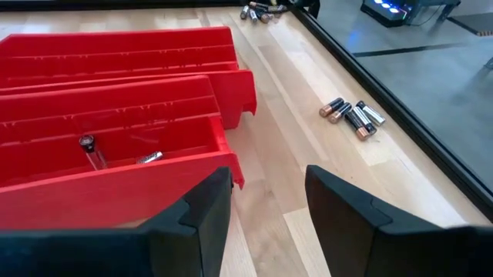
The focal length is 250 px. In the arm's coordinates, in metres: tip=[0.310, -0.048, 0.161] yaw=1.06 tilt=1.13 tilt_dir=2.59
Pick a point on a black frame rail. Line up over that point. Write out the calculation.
Black frame rail: pixel (461, 174)
Spot straight below the gripper: below the picture
Offset right in the picture ≈ 0.281 m
Offset up in the picture ≈ 0.127 m
Picture right, in the arm's axes = (cos(yaw), sin(yaw)) = (cos(1.06), sin(1.06)) = (0.489, 0.872)
Picture up, in the arm's axes = (-sin(yaw), cos(yaw)) = (-0.872, 0.489)
Move = offset right * picture right + offset up * picture up = 0.281 * (0.489, 0.872) + 0.127 * (-0.872, 0.489) = (0.027, 0.307) m
New position = tip + move = (0.310, -0.048) + (0.027, 0.307) = (0.337, 0.259) m
Length of the move = sqrt(0.027^2 + 0.307^2) = 0.308 m
Lined up before the move (within 0.02 m)? 0.308 >= 0.02, so no
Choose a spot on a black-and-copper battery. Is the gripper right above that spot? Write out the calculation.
Black-and-copper battery: pixel (333, 106)
Spot straight below the gripper: below the picture
Offset right in the picture ≈ 0.137 m
Offset up in the picture ≈ 0.242 m
Picture right, in the arm's axes = (cos(yaw), sin(yaw)) = (cos(1.06), sin(1.06)) = (0.489, 0.872)
Picture up, in the arm's axes = (-sin(yaw), cos(yaw)) = (-0.872, 0.489)
Move = offset right * picture right + offset up * picture up = 0.137 * (0.489, 0.872) + 0.242 * (-0.872, 0.489) = (-0.144, 0.238) m
New position = tip + move = (0.310, -0.048) + (-0.144, 0.238) = (0.166, 0.190) m
Length of the move = sqrt((-0.144)^2 + 0.238^2) = 0.278 m
Lined up (within 0.02 m)? 0.278 >= 0.02, so no
